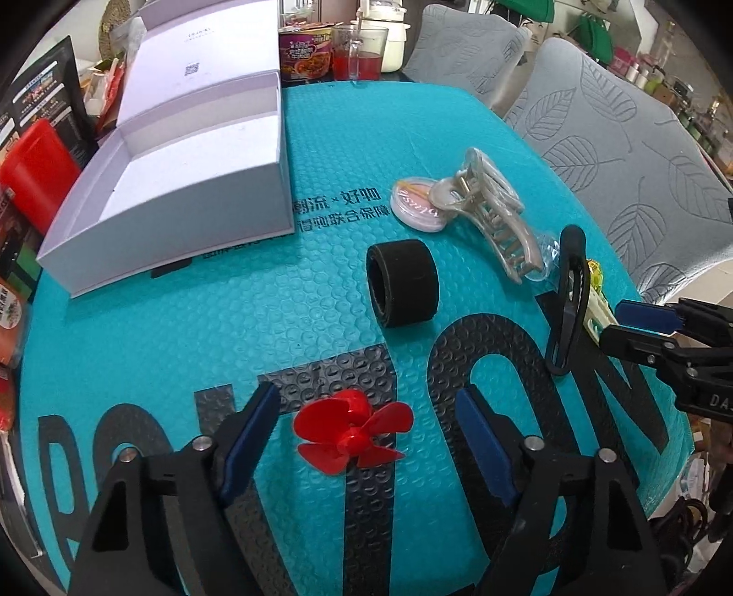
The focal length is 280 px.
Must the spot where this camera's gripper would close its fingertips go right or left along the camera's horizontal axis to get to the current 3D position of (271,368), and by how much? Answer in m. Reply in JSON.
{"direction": "left", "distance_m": 0.049}

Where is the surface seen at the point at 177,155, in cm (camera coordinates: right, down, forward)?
(-21.1, -17.5, 22.9)

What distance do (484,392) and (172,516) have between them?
0.626 ft

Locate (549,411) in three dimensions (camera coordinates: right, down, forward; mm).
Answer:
(113, 62, 136)

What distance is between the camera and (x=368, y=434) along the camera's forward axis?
0.107 m

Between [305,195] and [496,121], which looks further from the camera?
[496,121]

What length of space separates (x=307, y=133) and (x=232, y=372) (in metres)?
0.244

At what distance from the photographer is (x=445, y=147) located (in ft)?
0.811

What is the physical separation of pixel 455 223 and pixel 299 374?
0.152 m

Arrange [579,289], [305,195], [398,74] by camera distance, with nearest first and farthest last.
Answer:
[579,289], [305,195], [398,74]

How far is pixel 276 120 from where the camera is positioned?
257 mm

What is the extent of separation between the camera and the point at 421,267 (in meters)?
0.127

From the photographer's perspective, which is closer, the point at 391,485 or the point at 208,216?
the point at 391,485

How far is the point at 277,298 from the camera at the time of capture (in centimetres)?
16.0

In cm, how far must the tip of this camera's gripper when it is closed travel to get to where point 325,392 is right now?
2.2

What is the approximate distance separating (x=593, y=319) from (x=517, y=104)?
0.424 meters

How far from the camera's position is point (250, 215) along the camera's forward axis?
159 mm

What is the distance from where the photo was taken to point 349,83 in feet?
1.007

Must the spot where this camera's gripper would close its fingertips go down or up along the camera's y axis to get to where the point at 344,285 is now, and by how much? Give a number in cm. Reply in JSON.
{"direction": "up", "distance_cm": 5.0}

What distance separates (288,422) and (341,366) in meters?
0.040

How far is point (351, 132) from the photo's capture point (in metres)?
0.250

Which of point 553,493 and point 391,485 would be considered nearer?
point 553,493

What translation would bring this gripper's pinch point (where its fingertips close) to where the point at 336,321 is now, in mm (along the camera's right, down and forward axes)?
(-16, -29, 26)

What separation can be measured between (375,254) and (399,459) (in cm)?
10.1

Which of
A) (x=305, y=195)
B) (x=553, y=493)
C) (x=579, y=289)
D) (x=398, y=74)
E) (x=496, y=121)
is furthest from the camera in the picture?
(x=398, y=74)

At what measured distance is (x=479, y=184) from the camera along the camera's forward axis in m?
0.153

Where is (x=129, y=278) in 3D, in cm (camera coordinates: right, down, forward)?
(-18.1, -2.5, 16.0)
